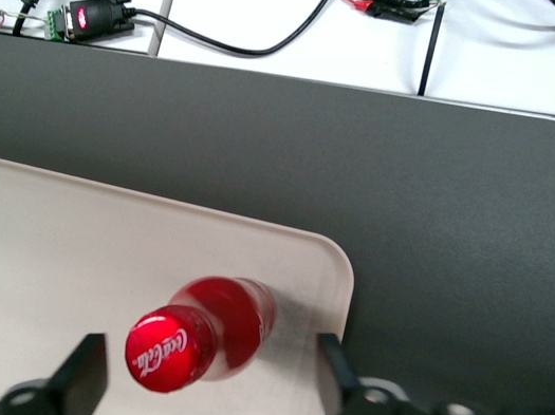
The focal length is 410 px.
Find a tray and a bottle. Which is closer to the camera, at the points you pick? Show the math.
Tray: at (26, 260), depth ≈ 34.8 cm
Bottle: at (206, 338), depth ≈ 14.3 cm
Depths: 14.3 < 34.8
Closer: bottle
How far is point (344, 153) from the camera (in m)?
0.325
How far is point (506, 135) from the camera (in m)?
0.308
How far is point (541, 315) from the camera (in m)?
0.282
